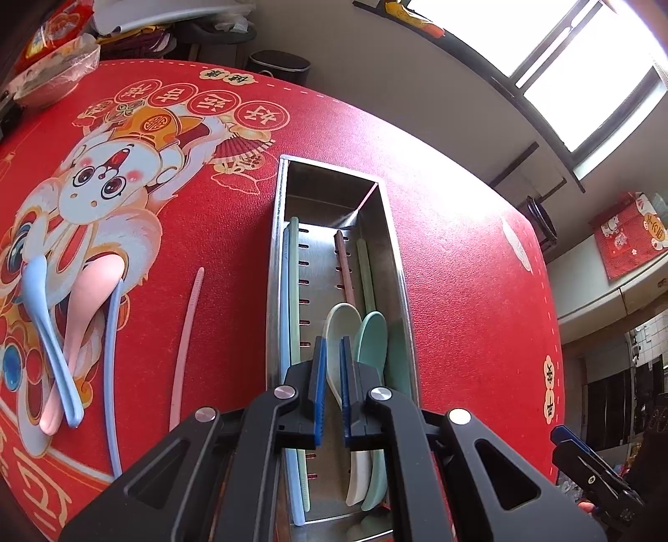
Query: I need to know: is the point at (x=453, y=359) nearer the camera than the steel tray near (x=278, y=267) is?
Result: No
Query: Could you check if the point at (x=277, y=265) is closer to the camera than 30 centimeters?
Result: Yes
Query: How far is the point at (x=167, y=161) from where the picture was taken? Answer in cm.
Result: About 19.2 centimeters from the camera.
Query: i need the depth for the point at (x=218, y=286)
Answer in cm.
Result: 16.7 centimeters from the camera.
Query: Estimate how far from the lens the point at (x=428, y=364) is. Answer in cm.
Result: It's 20.3 centimeters away.
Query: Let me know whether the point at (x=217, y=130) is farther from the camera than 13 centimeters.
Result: Yes
